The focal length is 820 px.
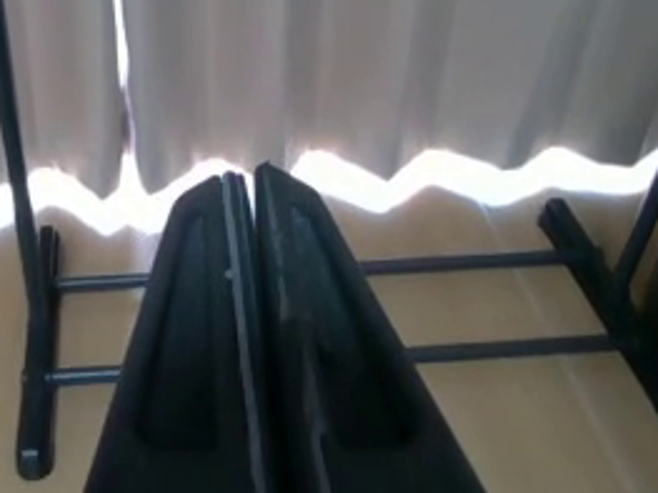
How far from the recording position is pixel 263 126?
1234mm

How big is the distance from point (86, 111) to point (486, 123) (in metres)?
0.61

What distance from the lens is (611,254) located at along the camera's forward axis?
49.61 inches

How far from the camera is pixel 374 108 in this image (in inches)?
49.20

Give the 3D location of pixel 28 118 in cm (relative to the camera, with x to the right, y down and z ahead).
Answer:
(-45.0, -19.2, 115.0)

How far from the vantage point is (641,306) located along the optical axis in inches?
46.06

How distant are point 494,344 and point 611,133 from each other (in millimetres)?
449

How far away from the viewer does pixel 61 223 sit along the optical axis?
1.22 m

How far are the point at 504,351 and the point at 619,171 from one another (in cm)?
44.4

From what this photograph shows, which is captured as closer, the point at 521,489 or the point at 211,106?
the point at 521,489

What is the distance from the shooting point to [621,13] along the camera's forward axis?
1.22m

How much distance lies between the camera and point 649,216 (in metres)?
1.08

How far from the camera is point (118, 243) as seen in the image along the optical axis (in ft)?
3.94

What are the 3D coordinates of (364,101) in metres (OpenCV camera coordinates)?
(0.046, -0.219, 1.244)

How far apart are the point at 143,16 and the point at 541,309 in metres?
0.68

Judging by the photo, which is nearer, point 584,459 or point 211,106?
point 584,459

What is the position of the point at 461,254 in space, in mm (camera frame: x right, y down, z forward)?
(188, 11, 1255)

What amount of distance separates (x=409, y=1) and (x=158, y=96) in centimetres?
37.5

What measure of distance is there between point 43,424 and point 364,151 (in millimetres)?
648

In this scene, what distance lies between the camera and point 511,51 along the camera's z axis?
1.23m
